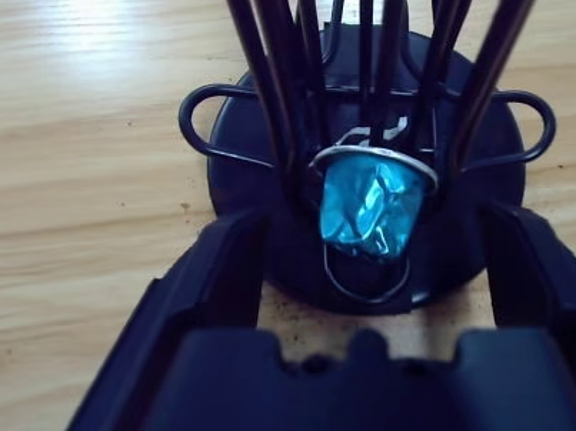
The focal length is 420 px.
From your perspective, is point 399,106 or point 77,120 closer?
point 399,106

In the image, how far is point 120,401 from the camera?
0.07 metres

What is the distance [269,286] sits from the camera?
143 mm

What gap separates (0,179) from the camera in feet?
0.55

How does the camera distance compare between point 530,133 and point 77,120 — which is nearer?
point 530,133

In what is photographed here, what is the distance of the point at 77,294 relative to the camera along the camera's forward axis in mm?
151

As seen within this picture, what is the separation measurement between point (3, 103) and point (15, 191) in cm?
3.8

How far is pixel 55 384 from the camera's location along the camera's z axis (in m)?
0.14

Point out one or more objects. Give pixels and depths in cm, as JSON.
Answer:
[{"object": "blue capsule", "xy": [369, 210], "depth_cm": 10.8}]

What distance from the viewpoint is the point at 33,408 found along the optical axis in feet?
0.46

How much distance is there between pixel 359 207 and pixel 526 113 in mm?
93

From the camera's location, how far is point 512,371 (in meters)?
0.06

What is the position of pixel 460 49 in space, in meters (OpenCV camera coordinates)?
(0.070, -0.068, 0.166)

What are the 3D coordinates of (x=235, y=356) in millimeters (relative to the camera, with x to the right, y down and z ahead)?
(-8, 21, 65)

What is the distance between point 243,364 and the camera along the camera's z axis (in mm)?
64

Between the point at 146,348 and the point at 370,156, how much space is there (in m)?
0.07

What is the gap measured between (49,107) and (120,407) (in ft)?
0.46

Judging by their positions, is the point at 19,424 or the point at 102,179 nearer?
the point at 19,424
